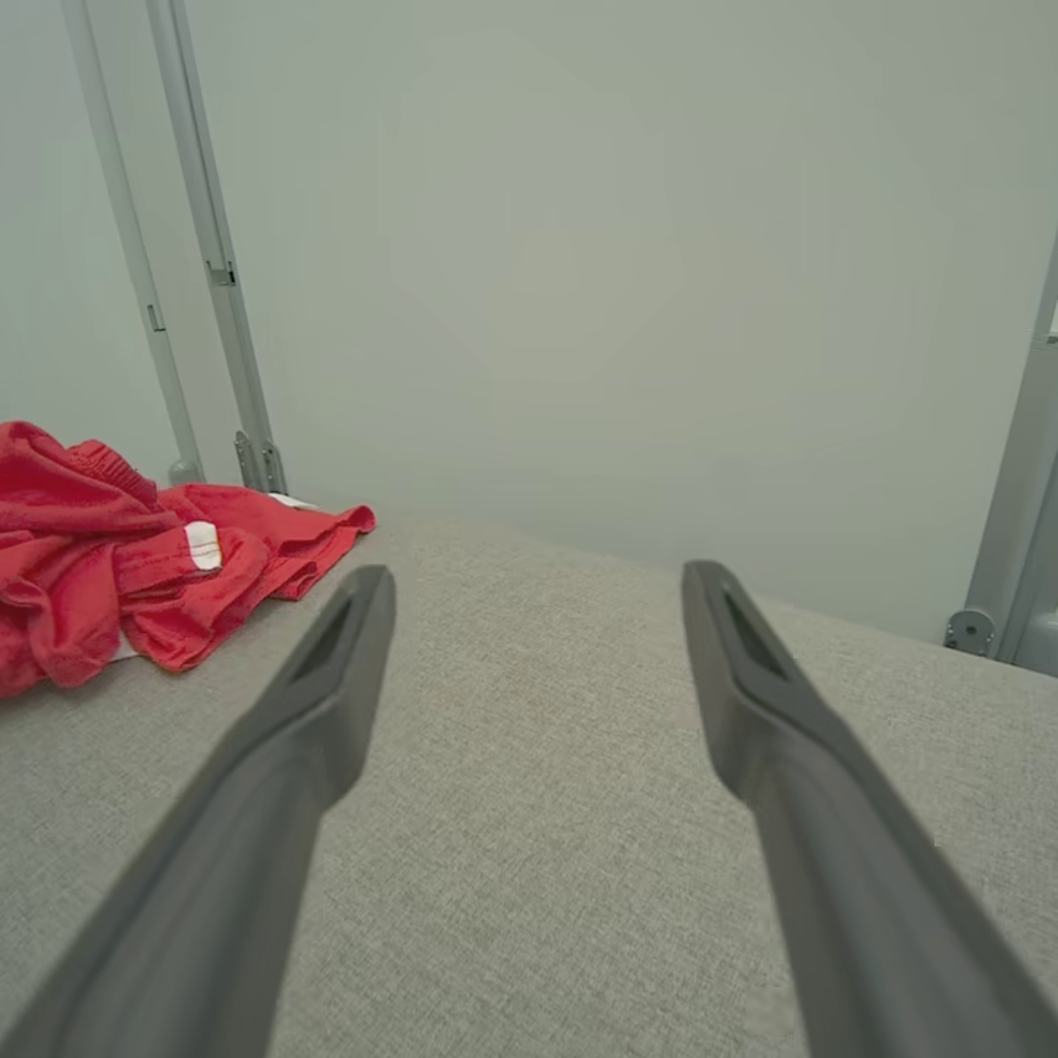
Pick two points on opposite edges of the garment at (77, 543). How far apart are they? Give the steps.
Actual span ≈ 13.0 cm
Edges: (42, 430), (113, 660)
Apparent span = √((113 - 42)² + (660 - 430)²) = 241 px
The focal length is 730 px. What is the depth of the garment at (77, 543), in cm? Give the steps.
Distance = focal length · actual span / apparent span = 730 · 13.0 / 241 = 39.4 cm
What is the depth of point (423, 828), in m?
0.278
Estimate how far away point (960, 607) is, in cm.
62.7
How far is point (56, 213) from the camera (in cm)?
84.5
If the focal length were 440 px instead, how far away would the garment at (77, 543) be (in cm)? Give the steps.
Distance = focal length · actual span / apparent span = 440 · 13.0 / 241 = 23.7 cm
